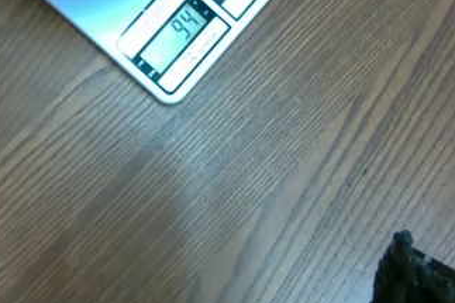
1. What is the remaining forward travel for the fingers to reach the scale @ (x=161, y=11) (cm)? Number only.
25.2
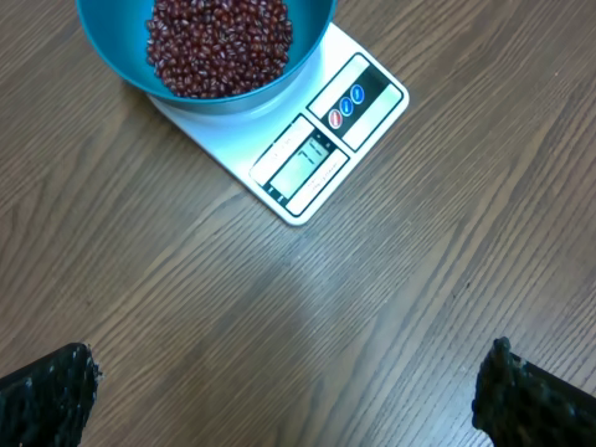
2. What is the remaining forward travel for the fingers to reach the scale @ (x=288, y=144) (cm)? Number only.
25.2
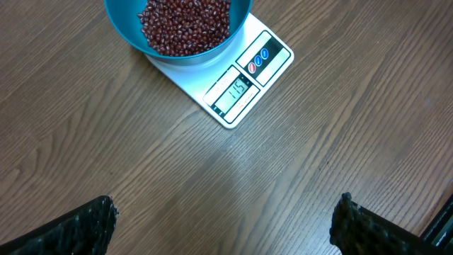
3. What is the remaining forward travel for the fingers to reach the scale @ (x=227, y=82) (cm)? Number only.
25.2
